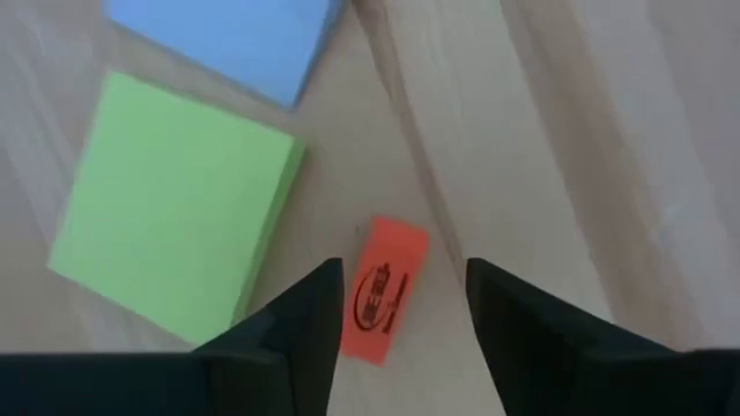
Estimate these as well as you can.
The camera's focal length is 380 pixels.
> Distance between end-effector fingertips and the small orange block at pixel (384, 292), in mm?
22 mm
